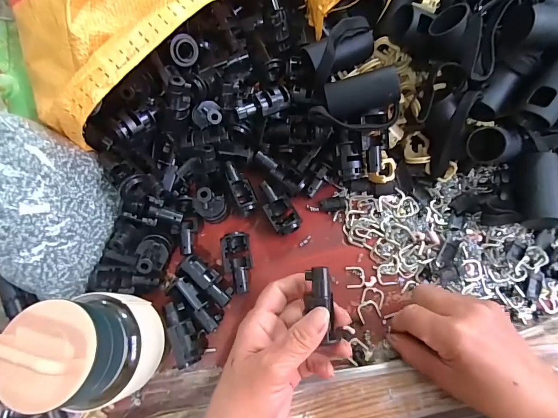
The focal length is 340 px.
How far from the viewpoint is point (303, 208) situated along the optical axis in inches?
12.97

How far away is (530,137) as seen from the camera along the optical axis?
306 millimetres

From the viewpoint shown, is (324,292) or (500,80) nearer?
(324,292)

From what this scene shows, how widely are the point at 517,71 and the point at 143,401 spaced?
41.8 cm

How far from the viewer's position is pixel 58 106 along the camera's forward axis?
0.794 ft

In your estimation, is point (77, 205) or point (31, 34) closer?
point (77, 205)

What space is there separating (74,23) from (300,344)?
0.27m

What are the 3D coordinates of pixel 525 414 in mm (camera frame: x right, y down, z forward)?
(153, 128, 212)

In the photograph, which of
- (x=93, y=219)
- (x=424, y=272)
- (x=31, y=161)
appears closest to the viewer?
(x=31, y=161)

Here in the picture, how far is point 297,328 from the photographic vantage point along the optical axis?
0.23m

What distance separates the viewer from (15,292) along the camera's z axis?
0.27 meters

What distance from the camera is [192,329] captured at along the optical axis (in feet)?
0.96

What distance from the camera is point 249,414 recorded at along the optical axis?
0.21m

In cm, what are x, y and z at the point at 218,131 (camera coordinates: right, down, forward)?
(-5.4, -6.9, 30.7)

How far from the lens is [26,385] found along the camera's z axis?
0.19 metres

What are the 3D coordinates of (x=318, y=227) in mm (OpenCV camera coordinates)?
(38, 18, 326)

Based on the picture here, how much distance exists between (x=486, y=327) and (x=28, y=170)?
1.094 ft

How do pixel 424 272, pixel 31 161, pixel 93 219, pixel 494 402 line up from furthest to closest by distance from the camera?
pixel 424 272 > pixel 93 219 > pixel 31 161 > pixel 494 402

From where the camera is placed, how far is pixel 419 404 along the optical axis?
270 millimetres

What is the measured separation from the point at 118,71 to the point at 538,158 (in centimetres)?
34.8

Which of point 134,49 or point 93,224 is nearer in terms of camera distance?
point 134,49

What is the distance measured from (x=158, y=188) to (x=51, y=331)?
0.418 ft

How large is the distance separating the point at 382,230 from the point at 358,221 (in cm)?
2.4
